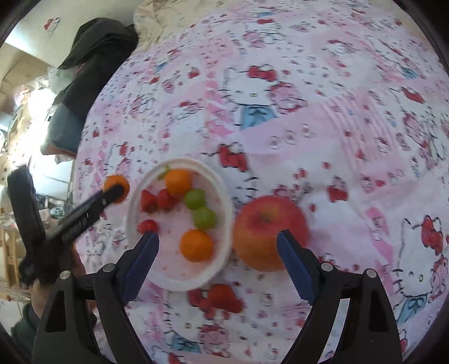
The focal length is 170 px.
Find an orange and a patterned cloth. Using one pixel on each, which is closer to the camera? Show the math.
Orange: pixel (195, 244), depth ~ 20.0 cm
Patterned cloth: pixel (317, 104), depth ~ 17.9 cm
Compare the depths: 17.9 < 20.0
Answer: patterned cloth
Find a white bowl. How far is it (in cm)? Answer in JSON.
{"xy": [172, 272], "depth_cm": 23.3}
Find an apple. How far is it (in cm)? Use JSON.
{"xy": [258, 225], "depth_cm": 14.0}
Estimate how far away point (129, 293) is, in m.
0.06
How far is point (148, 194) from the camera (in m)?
0.27
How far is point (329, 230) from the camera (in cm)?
15.3
